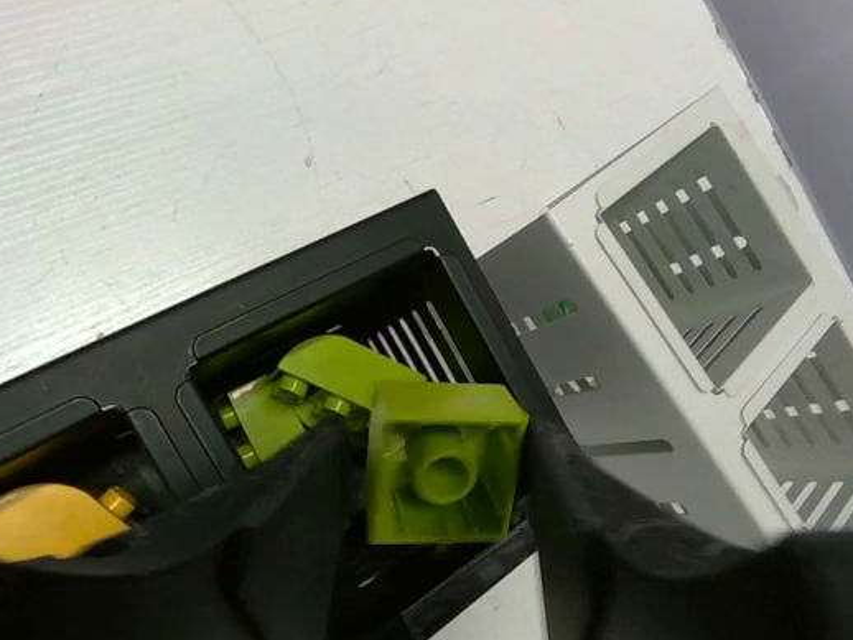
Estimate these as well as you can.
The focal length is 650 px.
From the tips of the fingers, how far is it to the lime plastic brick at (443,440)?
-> 0.4 inches
